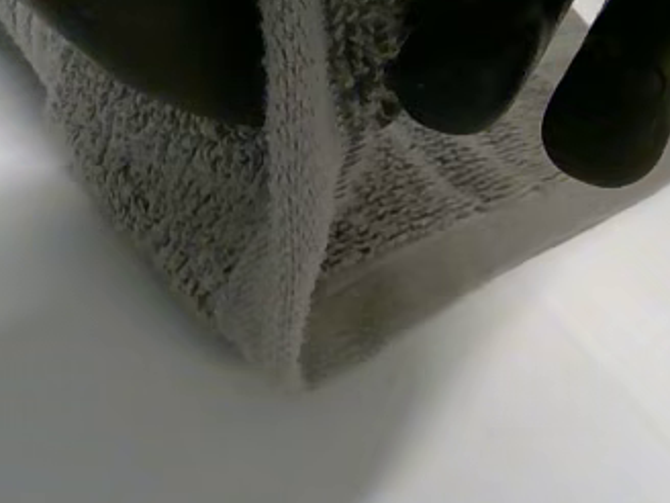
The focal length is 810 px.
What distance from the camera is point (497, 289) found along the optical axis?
21.3 centimetres

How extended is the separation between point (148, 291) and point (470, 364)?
77 mm

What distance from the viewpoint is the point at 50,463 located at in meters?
0.129

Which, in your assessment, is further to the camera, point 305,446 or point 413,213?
point 413,213

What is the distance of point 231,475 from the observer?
142 millimetres

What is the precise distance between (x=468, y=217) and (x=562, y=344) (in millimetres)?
43

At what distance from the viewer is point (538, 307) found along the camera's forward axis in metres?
0.218

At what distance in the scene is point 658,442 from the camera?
0.208m

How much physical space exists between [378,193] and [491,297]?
0.040 metres

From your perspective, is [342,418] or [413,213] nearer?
[342,418]

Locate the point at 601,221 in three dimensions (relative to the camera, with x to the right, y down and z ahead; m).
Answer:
(0.089, -0.010, 0.267)

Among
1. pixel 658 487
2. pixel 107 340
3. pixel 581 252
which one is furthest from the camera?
pixel 581 252

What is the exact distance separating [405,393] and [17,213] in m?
0.086

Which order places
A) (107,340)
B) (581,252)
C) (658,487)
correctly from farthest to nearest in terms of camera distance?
(581,252)
(658,487)
(107,340)

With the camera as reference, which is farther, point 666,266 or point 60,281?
point 666,266

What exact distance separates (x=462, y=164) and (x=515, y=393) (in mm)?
79

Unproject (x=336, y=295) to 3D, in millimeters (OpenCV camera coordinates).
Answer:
(0, 10, 181)

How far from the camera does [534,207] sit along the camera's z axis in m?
0.248

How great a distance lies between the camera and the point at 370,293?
18.7cm

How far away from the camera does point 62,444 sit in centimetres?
13.2

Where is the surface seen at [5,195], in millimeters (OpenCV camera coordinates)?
(-62, -11, 153)

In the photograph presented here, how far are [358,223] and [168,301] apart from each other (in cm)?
6.1

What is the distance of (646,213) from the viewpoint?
0.290m
